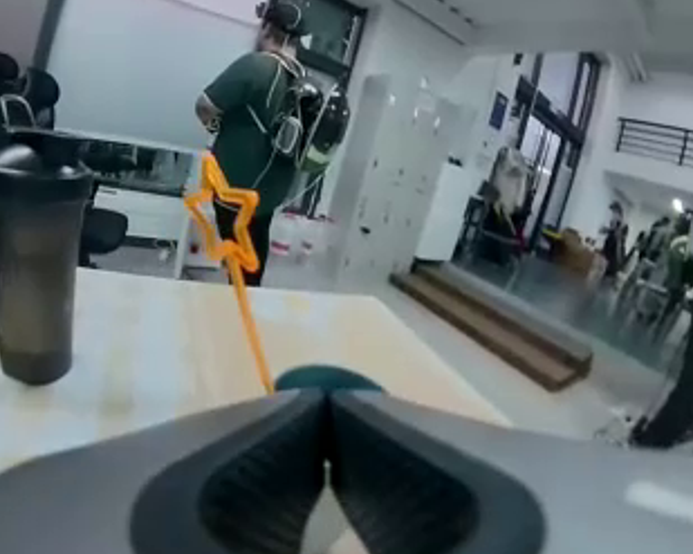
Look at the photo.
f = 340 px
How much further from the lens than the spot at (x=128, y=43) is the spot at (x=494, y=84)?
(1) 3.46 meters
(2) 1.63 meters
-> (2) 1.63 meters
How much further from the lens than the spot at (x=122, y=84) is the spot at (x=431, y=169)?
(1) 0.96 meters
(2) 0.47 meters
(3) 0.67 meters
-> (1) 0.96 meters
Depth to the spot at (x=108, y=111), please.
(1) 2.04 meters
(2) 20.16 meters
(3) 4.37 meters
(4) 9.39 meters
-> (1) 2.04 meters
How far into the scene is the spot at (x=476, y=337), counting from the camera?
(1) 3.82 meters
(2) 1.62 meters
(3) 2.49 meters
-> (3) 2.49 meters
the depth at the spot at (x=173, y=225)?
(1) 2.41 meters
(2) 4.46 meters
-> (1) 2.41 meters
I'm wondering how far the spot at (x=128, y=43) is from the spot at (x=476, y=337).
(1) 3.48 meters
(2) 1.21 meters
(3) 2.05 meters
-> (1) 3.48 meters
